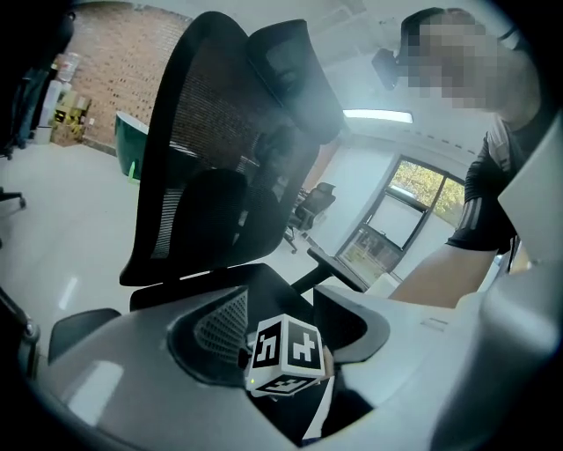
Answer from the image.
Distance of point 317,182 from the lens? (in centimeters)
About 313.5 centimeters
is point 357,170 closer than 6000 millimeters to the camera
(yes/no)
Yes
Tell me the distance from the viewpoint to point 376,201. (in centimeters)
About 226.8 centimeters
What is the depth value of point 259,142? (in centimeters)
About 27.3 centimeters
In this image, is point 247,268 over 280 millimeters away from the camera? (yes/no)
Yes
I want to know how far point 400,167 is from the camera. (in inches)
About 77.7 inches
